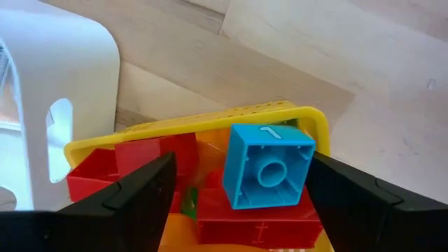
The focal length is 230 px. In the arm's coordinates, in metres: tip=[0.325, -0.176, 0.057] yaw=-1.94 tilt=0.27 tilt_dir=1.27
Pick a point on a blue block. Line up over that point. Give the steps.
Blue block: at (268, 166)
Where the gripper would land: (244, 163)
Offset right in the picture ~ 0.012 m
Offset up in the picture ~ 0.005 m
Picture right, in the arm's axes = (cos(yaw), sin(yaw)) = (cos(-1.94), sin(-1.94)) = (-0.361, -0.933)
Picture up, in the arm's axes = (-sin(yaw), cos(yaw)) = (0.933, -0.361)
Move = offset right * picture right + offset up * picture up = 0.012 * (-0.361, -0.933) + 0.005 * (0.933, -0.361) = (0.000, -0.013) m
Goal = tip + move = (0.325, -0.176) + (0.000, -0.013) = (0.325, -0.189) m
Distance to move = sqrt(0.000**2 + (-0.013)**2) = 0.013 m
Lined up to begin with (within 0.02 m)? 0.013 < 0.02, so yes
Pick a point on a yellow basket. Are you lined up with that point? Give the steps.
Yellow basket: at (209, 122)
Where the gripper would land: (244, 163)
Offset right in the picture ~ -0.019 m
Offset up in the picture ~ 0.017 m
Picture right, in the arm's axes = (cos(yaw), sin(yaw)) = (cos(-1.94), sin(-1.94)) = (-0.361, -0.933)
Picture up, in the arm's axes = (-sin(yaw), cos(yaw)) = (0.933, -0.361)
Move = offset right * picture right + offset up * picture up = -0.019 * (-0.361, -0.933) + 0.017 * (0.933, -0.361) = (0.023, 0.012) m
Goal = tip + move = (0.325, -0.176) + (0.023, 0.012) = (0.348, -0.164) m
Distance to move = sqrt(0.023**2 + 0.012**2) = 0.026 m
Lined up (within 0.02 m)? 0.026 >= 0.02, so no
